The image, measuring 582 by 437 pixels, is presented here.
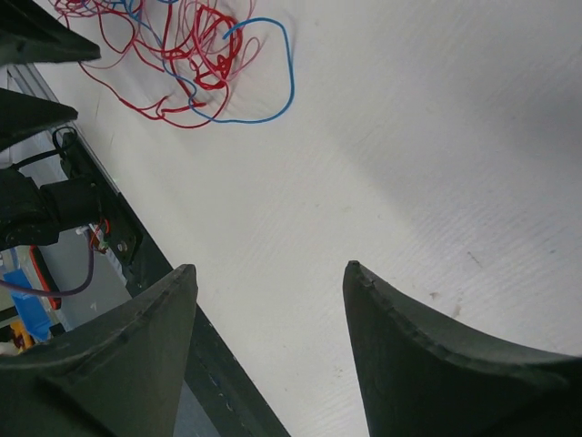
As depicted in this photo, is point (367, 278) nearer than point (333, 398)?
Yes

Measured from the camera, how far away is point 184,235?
0.41 metres

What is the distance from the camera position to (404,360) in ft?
0.27

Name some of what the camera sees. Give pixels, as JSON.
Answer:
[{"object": "cables", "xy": [187, 45]}]

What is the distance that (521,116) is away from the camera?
7.68 inches

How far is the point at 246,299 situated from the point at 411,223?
187mm

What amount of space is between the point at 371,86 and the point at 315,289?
15.8cm

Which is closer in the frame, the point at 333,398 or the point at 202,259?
the point at 333,398

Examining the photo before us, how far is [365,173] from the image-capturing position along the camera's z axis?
257 mm

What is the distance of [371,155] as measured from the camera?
0.822 ft

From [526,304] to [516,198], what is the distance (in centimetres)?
5.9

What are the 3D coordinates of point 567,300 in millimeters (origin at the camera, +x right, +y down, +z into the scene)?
(141, 42, 204)

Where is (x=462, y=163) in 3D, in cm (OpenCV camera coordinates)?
(9.3, -3.0, 21.8)

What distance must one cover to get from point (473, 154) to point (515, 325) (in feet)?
0.32

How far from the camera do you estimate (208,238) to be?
1.261 ft

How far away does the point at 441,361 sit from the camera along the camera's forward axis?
64mm

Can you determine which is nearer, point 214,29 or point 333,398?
point 214,29

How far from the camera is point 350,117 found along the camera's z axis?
25.3 cm
